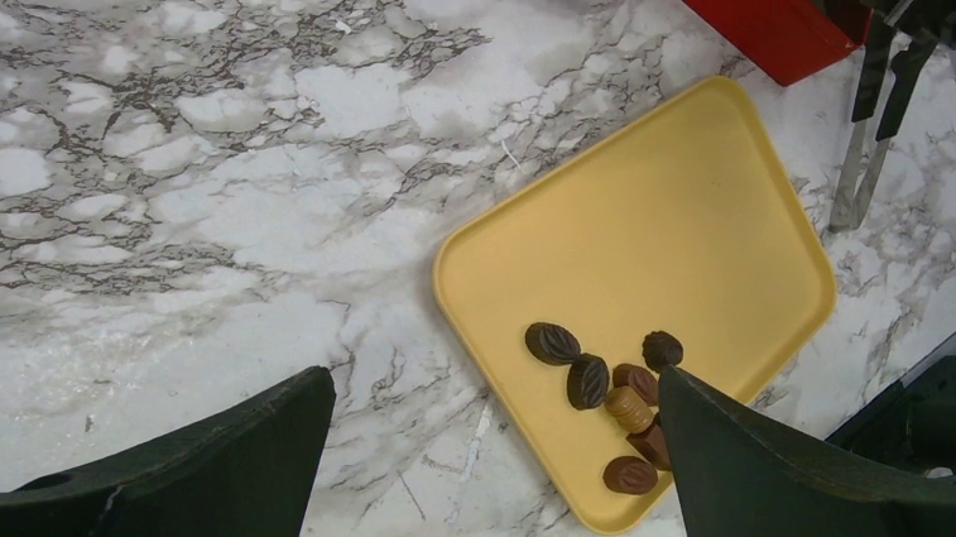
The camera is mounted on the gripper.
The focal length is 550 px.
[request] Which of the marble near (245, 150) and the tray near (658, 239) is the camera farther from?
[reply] The tray.
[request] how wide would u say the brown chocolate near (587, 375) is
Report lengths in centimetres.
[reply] 2.6 centimetres.
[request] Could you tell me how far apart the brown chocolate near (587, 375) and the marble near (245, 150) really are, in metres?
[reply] 0.231 metres.
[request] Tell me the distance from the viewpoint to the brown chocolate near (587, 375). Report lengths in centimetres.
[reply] 34.4 centimetres.
